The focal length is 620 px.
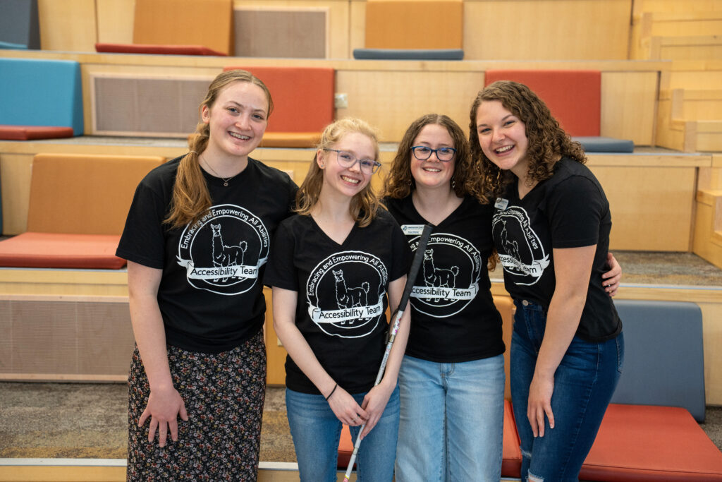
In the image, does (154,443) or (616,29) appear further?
(616,29)

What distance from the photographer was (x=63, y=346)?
2.45 m

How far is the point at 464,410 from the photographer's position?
1.51 metres

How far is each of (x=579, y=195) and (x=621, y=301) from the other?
1013 millimetres

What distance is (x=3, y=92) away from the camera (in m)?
3.30

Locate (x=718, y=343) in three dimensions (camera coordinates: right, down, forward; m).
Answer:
(1.31, 0.38, 2.27)

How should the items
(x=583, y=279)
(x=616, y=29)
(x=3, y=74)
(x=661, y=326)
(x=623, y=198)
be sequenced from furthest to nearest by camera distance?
(x=616, y=29)
(x=3, y=74)
(x=623, y=198)
(x=661, y=326)
(x=583, y=279)

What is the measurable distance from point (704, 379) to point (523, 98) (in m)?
1.47

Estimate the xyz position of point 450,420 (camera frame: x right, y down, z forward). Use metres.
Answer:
(0.22, 0.45, 1.54)

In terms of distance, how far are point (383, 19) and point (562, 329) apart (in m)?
3.03

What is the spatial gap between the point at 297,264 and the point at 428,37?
289cm

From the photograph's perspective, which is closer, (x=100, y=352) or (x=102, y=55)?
(x=100, y=352)

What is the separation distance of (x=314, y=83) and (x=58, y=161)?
4.30ft

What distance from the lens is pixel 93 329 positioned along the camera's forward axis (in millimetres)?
2449

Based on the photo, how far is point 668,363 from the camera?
7.11 feet

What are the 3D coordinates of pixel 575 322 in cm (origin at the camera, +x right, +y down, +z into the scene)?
(48, 18, 138)

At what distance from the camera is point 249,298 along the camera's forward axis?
56.6 inches

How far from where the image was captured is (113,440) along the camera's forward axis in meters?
2.11

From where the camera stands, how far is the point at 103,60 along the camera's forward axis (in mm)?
3336

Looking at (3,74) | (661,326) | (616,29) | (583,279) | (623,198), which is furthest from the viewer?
(616,29)

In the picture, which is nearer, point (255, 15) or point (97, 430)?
point (97, 430)

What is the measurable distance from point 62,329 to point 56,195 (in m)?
0.64

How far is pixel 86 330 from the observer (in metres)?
2.45
